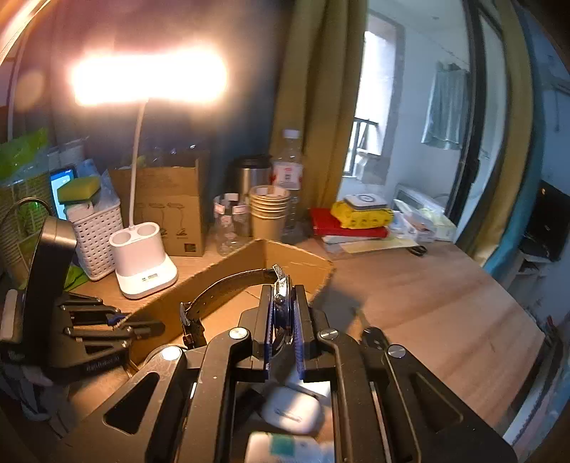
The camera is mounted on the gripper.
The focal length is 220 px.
Query: Which one is less deep in the scene, the point at <425, 132> or the white earbud case at <292, 410>?
Result: I'd say the white earbud case at <292, 410>.
Query: If you stretched a string from the key fob at <374, 335> straight to the dark strap at <228, 289>, how long would it be?
Result: Around 21.3 centimeters.
Query: Depth estimate for the point at <332, 194>, please.
Result: Somewhere near 53.5 centimeters.
Query: How far would I have to move to get from the wristwatch at <281, 285> to the white earbud case at <292, 410> in a straight line?
Result: Roughly 14.4 centimeters in a straight line.
